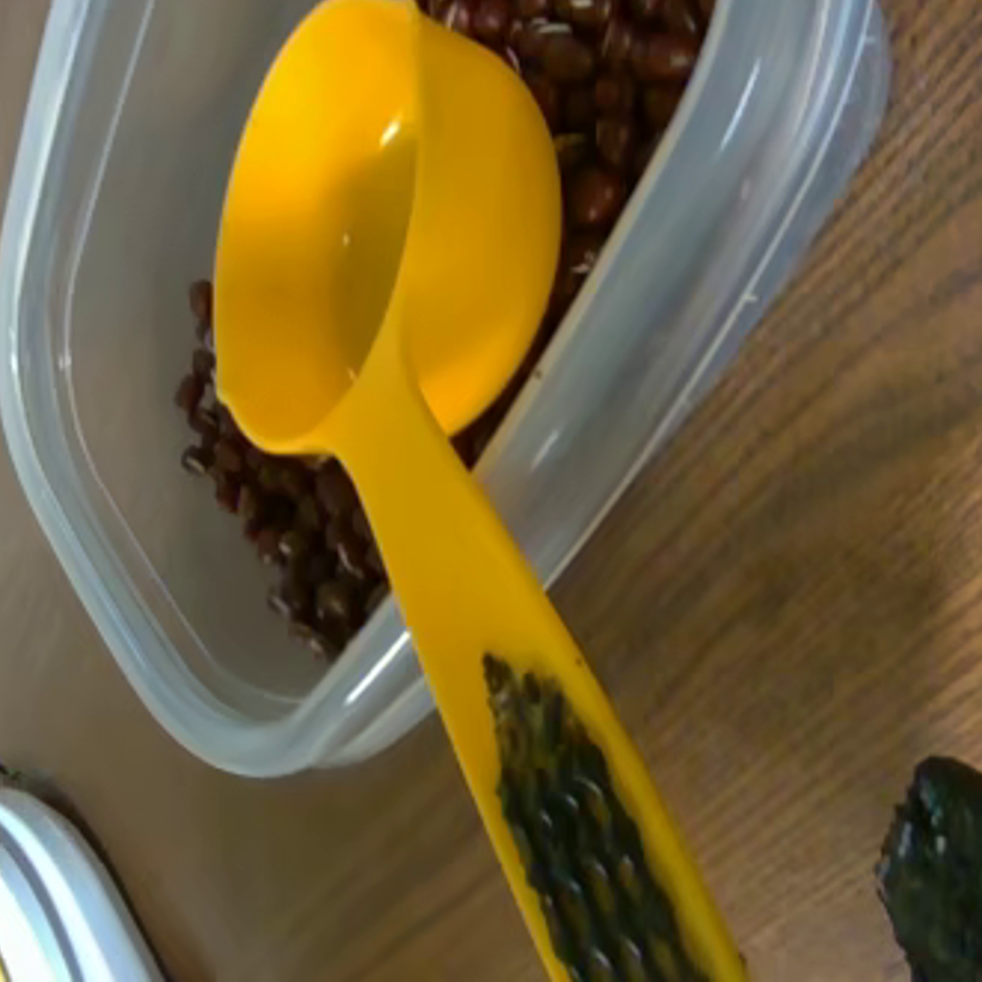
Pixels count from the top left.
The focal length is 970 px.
You point straight at the yellow scoop seen at [372, 229] after moving 1.2 centimetres left and 3.9 centimetres up.
